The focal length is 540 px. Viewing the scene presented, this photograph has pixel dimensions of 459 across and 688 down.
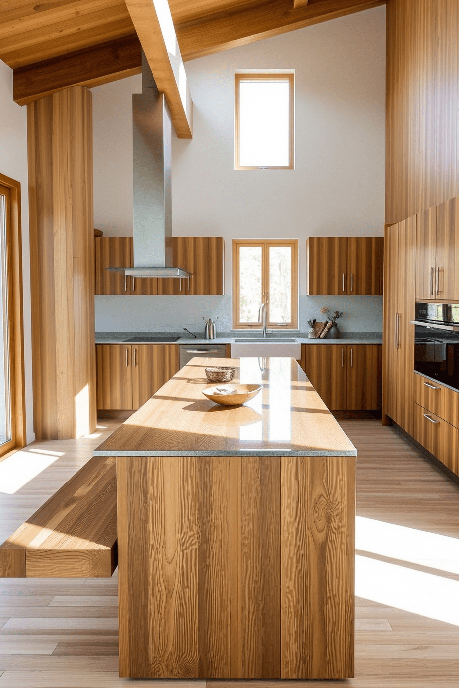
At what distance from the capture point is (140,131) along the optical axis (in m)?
4.26

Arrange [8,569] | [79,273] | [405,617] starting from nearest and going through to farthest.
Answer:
[8,569] < [405,617] < [79,273]

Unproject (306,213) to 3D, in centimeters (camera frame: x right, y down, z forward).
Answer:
(91, -154, 632)

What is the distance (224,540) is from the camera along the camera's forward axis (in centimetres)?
184

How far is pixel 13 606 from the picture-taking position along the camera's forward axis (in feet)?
7.79

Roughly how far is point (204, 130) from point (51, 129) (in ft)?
6.56

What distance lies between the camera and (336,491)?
180 centimetres

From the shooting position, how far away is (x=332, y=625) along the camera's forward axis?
6.02 ft

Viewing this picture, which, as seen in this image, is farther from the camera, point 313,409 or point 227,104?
point 227,104

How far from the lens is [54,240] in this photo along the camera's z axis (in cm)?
499

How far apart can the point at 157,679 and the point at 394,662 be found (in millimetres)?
861

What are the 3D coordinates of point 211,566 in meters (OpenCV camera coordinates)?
(-0.06, 0.76, 1.85)

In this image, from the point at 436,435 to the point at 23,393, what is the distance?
3493 millimetres

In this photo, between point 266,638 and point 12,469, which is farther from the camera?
point 12,469

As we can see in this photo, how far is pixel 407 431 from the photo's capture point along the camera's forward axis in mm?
4824

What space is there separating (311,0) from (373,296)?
10.7 ft

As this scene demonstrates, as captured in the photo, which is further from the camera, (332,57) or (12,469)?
(332,57)

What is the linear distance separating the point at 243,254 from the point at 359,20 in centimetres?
298

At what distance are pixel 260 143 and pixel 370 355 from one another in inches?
112

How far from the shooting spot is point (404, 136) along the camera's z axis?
17.4ft

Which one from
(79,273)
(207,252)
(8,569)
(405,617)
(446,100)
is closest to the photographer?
(8,569)

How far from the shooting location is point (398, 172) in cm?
555

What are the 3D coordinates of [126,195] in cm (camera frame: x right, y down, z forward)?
(-122, -176, 637)
